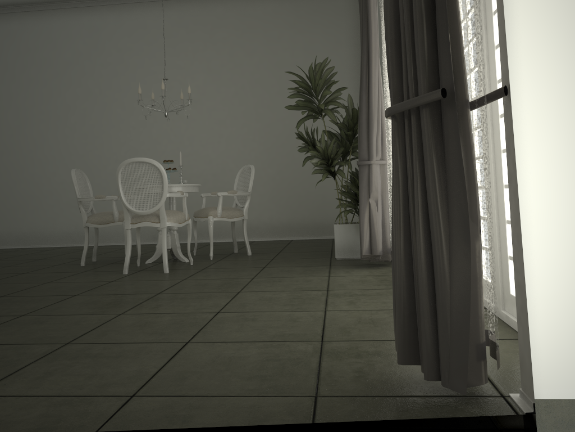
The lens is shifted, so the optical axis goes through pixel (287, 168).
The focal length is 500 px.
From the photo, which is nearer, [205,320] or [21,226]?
[205,320]

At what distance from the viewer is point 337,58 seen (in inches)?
303

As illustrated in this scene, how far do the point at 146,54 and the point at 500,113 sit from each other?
22.0 ft

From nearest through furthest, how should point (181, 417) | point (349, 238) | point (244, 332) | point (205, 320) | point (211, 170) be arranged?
point (181, 417)
point (244, 332)
point (205, 320)
point (349, 238)
point (211, 170)

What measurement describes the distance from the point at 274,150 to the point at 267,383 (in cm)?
607

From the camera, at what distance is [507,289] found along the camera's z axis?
7.84ft

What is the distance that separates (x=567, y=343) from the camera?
1521mm

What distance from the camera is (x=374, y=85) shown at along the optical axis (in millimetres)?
4034

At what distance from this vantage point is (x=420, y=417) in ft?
4.69

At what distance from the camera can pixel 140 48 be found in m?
8.02

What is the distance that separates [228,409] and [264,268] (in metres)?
3.09

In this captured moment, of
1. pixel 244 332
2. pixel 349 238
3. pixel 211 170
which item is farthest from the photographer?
pixel 211 170

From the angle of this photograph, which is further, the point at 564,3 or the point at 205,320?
the point at 205,320

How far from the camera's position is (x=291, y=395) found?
5.31ft

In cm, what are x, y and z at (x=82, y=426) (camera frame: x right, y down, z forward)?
(-60, 75, 145)

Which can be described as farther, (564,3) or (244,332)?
(244,332)

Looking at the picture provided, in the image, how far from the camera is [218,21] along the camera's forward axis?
7.91m

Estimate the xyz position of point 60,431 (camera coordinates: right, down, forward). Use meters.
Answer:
(-0.65, 0.75, 1.43)

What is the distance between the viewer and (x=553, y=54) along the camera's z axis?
1571mm

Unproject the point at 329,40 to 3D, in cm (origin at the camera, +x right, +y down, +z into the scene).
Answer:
(65, -200, 772)

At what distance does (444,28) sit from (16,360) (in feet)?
7.02

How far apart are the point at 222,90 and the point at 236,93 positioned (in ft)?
0.79

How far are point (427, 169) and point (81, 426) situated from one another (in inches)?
51.4
